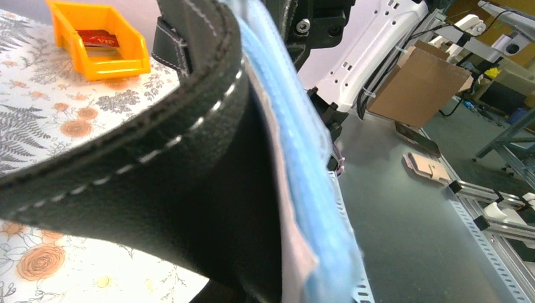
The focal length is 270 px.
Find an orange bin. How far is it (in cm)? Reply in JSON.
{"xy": [123, 63], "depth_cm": 52.0}
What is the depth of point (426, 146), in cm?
84.6
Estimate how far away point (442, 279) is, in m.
0.485
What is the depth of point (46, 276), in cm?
28.2
